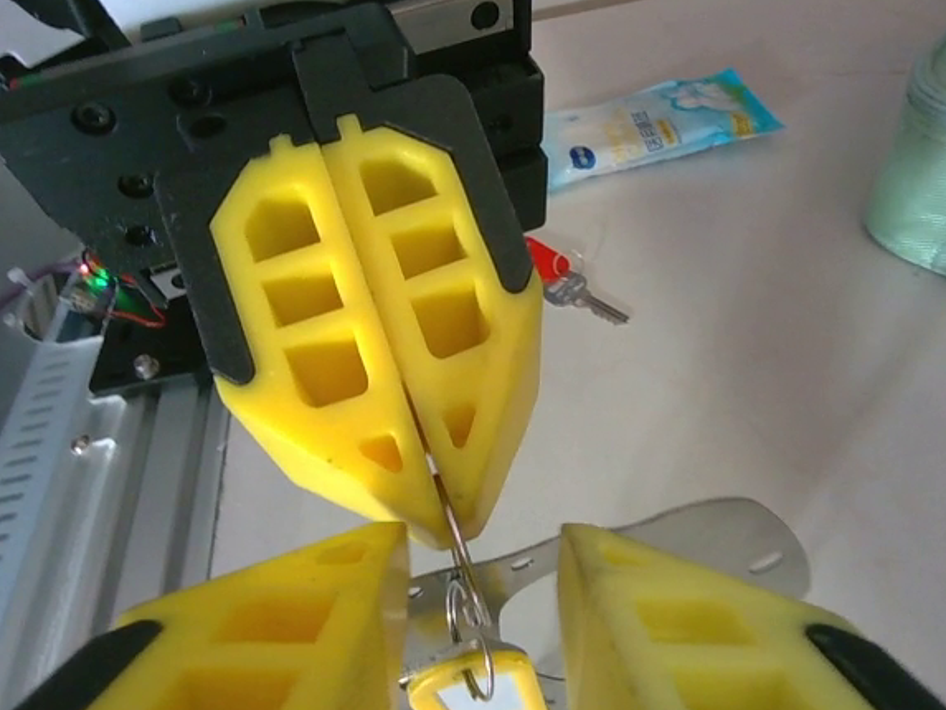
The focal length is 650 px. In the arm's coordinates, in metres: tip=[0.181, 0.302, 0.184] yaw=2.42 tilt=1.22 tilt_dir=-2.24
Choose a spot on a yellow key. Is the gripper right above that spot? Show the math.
Yellow key: at (454, 689)
Going straight down, the gripper lands at: (484, 553)
Gap right in the image ≈ -0.007 m
Gap up in the image ≈ -0.013 m
Image right, in the arm's axes = (cos(yaw), sin(yaw)) = (cos(2.42), sin(2.42)) = (-0.751, 0.661)
Image up, in the arm's axes = (-sin(yaw), cos(yaw)) = (-0.661, -0.751)
Move = gap right × image right + gap up × image up = -0.007 × (-0.751, 0.661) + (-0.013) × (-0.661, -0.751) = (0.014, 0.005) m
Target = tip + move = (0.181, 0.302) + (0.014, 0.005) = (0.195, 0.307) m
Distance to move = √(0.014² + 0.005²) = 0.015 m
Lined up (within 0.02 m)? 0.015 < 0.02, so yes
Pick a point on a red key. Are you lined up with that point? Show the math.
Red key: at (565, 279)
Going straight down, the gripper lands at: (484, 553)
Gap right in the image ≈ 0.026 m
Gap up in the image ≈ 0.231 m
Image right, in the arm's axes = (cos(yaw), sin(yaw)) = (cos(2.42), sin(2.42)) = (-0.751, 0.661)
Image up, in the arm's axes = (-sin(yaw), cos(yaw)) = (-0.661, -0.751)
Move = gap right × image right + gap up × image up = 0.026 × (-0.751, 0.661) + 0.231 × (-0.661, -0.751) = (-0.172, -0.156) m
Target = tip + move = (0.181, 0.302) + (-0.172, -0.156) = (0.009, 0.146) m
Distance to move = √((-0.172)² + (-0.156)²) = 0.232 m
Lined up (within 0.02 m)? 0.232 ≥ 0.02, so no
